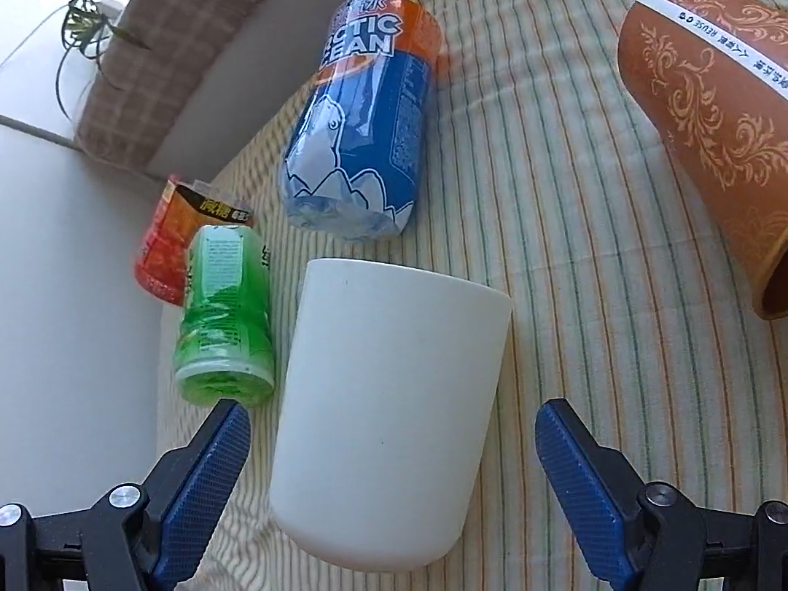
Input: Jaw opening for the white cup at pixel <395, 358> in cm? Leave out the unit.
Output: 6.1
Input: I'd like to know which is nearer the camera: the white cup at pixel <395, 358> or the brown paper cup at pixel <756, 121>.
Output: brown paper cup
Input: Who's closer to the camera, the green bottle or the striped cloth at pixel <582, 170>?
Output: striped cloth
